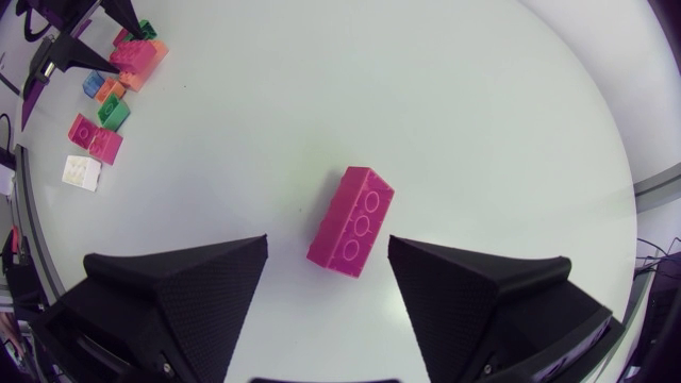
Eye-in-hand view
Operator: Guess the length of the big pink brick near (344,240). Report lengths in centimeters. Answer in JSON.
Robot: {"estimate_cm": 6.4}
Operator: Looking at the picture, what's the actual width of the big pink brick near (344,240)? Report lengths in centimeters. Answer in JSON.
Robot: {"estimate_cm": 3.4}
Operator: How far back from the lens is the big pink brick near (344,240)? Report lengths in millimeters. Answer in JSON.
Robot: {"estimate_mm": 141}
